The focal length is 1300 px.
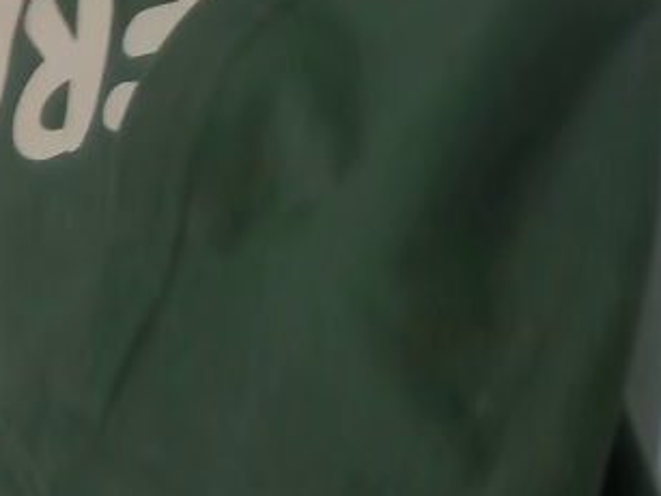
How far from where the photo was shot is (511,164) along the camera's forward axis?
24.4cm

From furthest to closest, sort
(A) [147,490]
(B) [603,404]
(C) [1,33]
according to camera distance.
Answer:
(C) [1,33] > (A) [147,490] > (B) [603,404]

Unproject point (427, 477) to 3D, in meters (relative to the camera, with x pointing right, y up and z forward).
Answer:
(0.017, -0.041, 0.234)

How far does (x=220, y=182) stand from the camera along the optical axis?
0.30 m

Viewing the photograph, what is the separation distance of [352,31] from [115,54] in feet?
0.26

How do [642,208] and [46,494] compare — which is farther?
[46,494]

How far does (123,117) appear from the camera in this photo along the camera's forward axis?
324 millimetres

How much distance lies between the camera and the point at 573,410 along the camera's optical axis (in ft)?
0.72

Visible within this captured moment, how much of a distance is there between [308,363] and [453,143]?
5.5 centimetres

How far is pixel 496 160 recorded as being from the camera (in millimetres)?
245

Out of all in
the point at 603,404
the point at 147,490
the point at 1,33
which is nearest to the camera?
the point at 603,404

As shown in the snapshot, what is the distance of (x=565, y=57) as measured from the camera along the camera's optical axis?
0.24 m

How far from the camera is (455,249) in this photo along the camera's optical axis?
24.2cm

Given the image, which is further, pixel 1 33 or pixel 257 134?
pixel 1 33

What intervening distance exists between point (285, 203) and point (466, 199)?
0.05m

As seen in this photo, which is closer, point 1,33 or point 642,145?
point 642,145

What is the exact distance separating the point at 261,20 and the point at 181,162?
1.50 inches

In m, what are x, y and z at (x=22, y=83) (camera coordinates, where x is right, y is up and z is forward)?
(-0.084, 0.045, 0.355)

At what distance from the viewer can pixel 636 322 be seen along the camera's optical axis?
8.64 inches

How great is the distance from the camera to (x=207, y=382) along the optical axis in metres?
0.28

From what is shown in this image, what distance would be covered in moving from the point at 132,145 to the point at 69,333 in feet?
0.16

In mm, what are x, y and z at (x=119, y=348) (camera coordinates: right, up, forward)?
(-50, -24, 305)

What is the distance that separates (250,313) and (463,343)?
0.199 feet
